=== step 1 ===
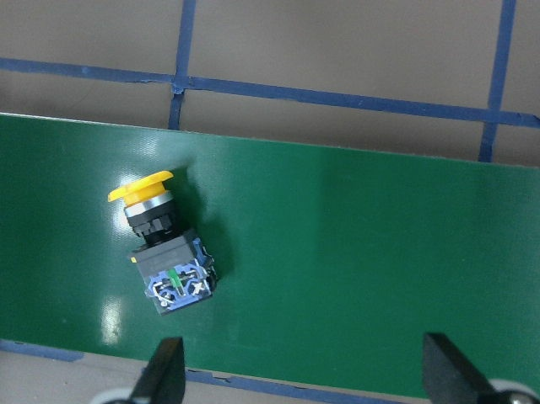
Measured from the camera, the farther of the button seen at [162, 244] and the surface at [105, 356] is the surface at [105, 356].
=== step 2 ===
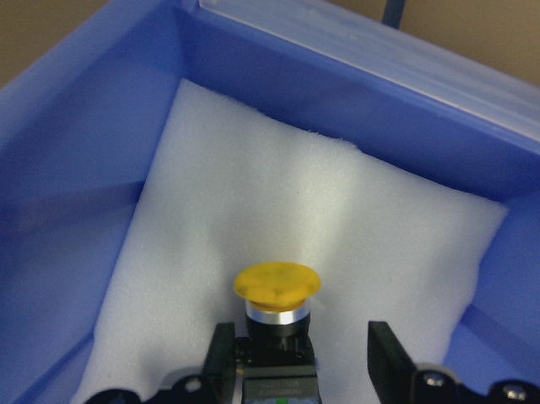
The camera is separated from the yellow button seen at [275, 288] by 17.2 cm.
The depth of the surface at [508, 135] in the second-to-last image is 29.8 cm.
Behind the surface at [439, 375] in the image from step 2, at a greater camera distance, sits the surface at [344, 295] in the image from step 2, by 9.0 cm.
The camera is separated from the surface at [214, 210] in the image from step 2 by 19.3 cm.
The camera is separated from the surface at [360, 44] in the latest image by 15.5 cm.
